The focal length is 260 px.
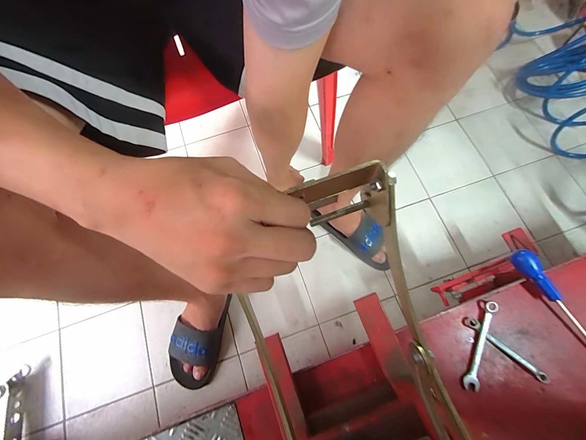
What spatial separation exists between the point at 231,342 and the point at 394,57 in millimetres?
618

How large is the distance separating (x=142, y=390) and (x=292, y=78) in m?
0.693

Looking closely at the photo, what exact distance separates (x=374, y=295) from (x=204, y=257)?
35.7cm

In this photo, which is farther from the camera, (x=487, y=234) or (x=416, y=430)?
(x=487, y=234)

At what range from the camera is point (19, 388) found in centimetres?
56.1

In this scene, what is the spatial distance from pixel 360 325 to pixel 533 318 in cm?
30.9

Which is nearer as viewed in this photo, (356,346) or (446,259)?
(356,346)

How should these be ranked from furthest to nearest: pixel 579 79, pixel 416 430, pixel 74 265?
pixel 579 79 → pixel 416 430 → pixel 74 265

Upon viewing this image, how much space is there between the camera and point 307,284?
64.8 centimetres

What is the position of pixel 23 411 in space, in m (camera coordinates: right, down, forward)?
(-0.573, 0.406, 0.553)

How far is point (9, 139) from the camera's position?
14.7cm

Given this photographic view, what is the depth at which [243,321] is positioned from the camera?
62.3 cm

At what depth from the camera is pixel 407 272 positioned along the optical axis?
2.140 ft

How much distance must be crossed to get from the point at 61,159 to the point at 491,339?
0.589 metres

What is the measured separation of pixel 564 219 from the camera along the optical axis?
26.09 inches

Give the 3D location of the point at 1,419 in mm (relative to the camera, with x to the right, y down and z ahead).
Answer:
(-591, 403, 527)

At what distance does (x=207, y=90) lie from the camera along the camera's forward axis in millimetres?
364

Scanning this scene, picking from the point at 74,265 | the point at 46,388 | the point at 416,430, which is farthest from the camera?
the point at 46,388

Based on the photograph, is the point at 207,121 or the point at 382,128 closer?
the point at 382,128

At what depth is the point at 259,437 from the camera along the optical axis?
0.402 meters

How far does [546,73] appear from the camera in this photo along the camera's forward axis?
0.762 metres

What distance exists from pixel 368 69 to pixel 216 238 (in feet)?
0.849

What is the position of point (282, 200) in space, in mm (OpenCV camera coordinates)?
(-6, -12, 153)
